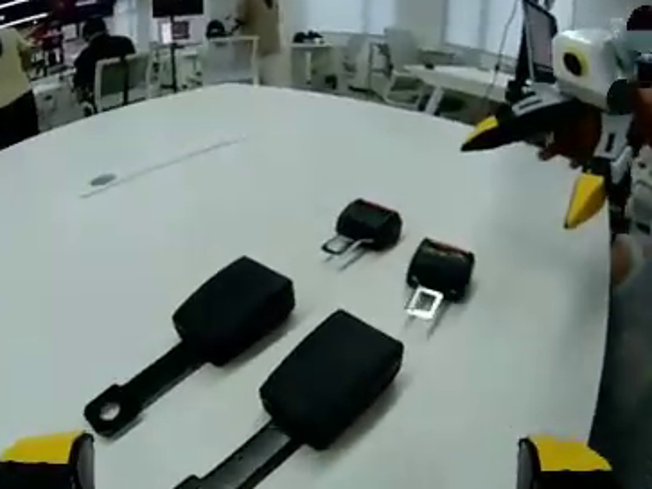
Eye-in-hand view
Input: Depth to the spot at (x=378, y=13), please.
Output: Approx. 407 cm.
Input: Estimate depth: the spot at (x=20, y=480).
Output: Approx. 5 cm.
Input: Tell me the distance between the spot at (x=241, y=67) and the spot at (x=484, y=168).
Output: Approx. 293 cm.
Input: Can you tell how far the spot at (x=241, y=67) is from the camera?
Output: Approx. 293 cm.
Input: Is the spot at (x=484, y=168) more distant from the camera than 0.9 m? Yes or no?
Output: No.
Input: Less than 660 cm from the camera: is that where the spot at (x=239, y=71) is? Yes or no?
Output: Yes.
